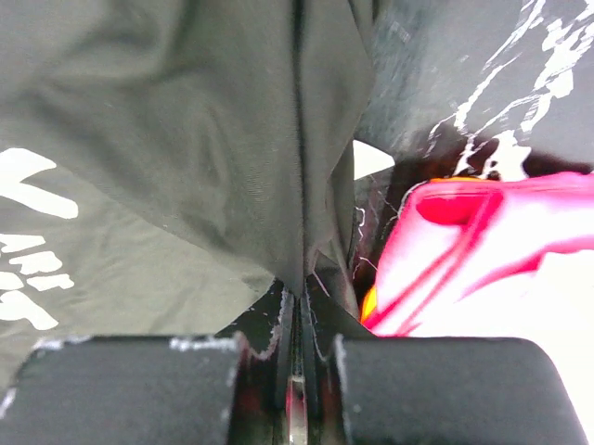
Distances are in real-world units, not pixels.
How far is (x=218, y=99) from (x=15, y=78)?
80 millimetres

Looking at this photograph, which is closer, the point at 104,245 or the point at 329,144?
the point at 329,144

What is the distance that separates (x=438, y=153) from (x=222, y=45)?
4.23 inches

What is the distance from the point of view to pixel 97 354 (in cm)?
3.3

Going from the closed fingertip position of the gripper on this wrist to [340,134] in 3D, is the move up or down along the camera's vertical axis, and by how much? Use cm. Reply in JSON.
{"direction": "up", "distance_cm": 5.9}

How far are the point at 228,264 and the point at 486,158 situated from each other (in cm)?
14.4

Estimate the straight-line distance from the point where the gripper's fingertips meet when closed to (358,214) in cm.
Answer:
6.0

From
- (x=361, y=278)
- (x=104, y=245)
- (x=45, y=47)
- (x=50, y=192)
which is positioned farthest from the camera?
(x=361, y=278)

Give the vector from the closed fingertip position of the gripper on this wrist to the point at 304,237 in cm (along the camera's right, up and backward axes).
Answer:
(0.3, 1.5, 0.0)

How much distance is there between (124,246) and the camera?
0.641 ft

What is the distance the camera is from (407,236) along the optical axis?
6.48 inches

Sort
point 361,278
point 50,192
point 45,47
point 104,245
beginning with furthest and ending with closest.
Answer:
point 361,278 > point 104,245 > point 50,192 > point 45,47

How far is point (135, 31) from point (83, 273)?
137mm

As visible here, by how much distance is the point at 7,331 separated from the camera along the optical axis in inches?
9.14

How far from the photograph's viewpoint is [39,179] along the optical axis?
167 millimetres

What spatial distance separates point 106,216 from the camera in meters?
0.18

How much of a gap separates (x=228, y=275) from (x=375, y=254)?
0.09m

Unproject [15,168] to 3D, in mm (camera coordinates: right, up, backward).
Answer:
(-129, 26, -163)

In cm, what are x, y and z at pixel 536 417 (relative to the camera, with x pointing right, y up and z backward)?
(2.0, -1.6, -3.0)

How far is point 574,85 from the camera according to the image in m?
0.16

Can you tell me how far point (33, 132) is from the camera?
6.02 inches

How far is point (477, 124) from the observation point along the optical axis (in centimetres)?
16.5

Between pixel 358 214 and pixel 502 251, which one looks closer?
pixel 502 251

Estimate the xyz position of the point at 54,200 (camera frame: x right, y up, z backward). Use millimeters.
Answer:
(-120, 13, -175)

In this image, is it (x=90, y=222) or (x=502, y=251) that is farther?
(x=90, y=222)

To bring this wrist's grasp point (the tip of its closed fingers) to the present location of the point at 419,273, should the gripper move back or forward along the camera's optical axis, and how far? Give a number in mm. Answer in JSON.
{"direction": "forward", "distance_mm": 21}

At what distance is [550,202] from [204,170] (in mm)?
152
